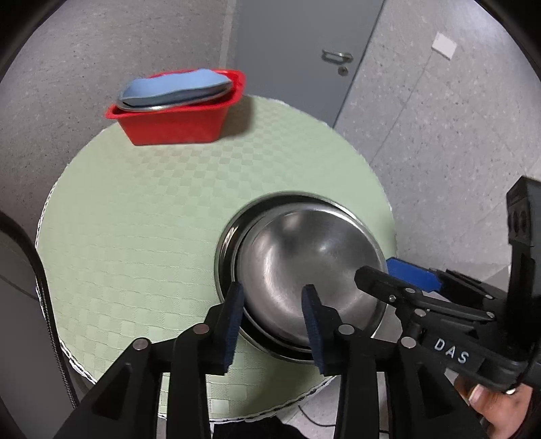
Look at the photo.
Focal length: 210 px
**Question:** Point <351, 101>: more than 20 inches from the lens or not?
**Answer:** Yep

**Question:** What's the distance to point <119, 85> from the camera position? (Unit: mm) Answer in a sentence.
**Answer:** The estimated depth of point <119, 85> from the camera is 743 millimeters.

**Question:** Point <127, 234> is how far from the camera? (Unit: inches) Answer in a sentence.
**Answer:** Point <127, 234> appears at a camera distance of 9.8 inches.

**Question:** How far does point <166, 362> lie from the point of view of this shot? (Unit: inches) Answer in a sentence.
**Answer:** From the lens, point <166, 362> is about 2.5 inches away.

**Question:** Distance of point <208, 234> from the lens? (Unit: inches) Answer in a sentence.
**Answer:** Point <208, 234> has a depth from the camera of 10.8 inches.

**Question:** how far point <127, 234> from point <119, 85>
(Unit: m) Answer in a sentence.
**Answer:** Between point <127, 234> and point <119, 85>, the distance is 1.193 meters.

